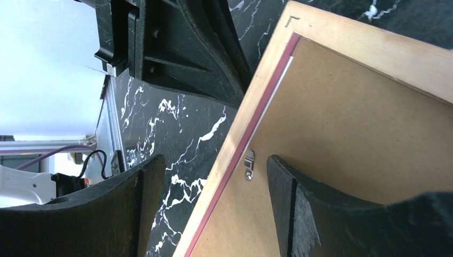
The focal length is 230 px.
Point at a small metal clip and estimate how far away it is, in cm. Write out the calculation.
Pixel: (249, 160)
Edge pixels: (249, 150), (249, 180)
Span in pixels = 180 - 150 = 30 px
Physical span ≈ 2.3 cm
Distance from the camera = focal length * physical span / span in pixels = 230 * 2.3 / 30 = 17.6 cm
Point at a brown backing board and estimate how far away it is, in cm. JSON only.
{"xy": [354, 128], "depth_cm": 11.4}
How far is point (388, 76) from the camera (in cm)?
9.9
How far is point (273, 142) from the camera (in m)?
0.154
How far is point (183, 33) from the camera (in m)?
0.141
